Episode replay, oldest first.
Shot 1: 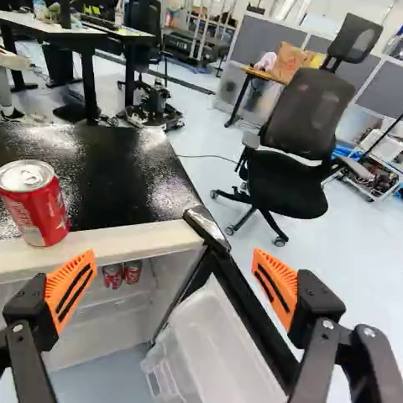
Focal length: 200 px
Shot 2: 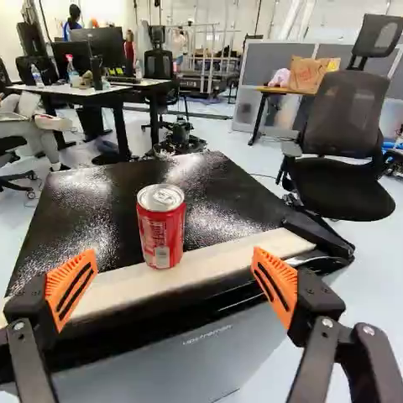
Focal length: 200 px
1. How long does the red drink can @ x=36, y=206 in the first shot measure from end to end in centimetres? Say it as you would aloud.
eleven centimetres
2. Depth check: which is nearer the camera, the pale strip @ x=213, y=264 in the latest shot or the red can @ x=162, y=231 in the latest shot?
the red can
